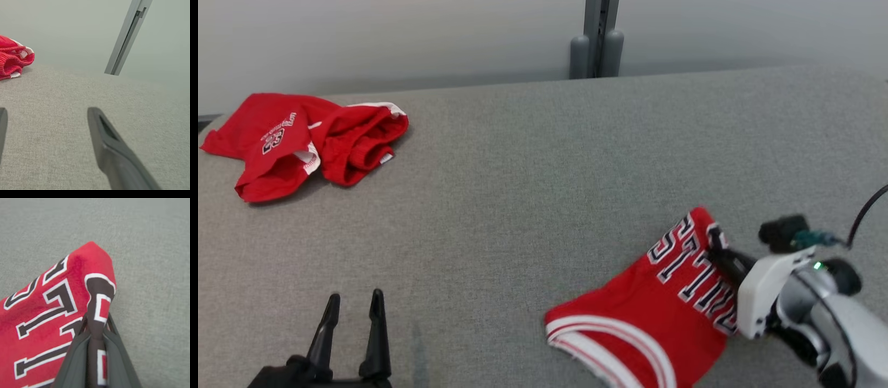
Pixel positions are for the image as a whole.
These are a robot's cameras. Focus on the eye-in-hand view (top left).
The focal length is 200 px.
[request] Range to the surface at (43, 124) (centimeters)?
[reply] 25.5 centimeters.
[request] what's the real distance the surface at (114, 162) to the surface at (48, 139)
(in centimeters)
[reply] 17.3 centimeters.
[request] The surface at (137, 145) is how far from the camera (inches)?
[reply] 11.0 inches.
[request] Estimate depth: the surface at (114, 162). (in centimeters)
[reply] 7.7 centimeters.
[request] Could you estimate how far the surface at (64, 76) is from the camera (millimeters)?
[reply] 405 millimeters.
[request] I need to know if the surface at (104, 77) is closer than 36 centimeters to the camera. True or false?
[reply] False.
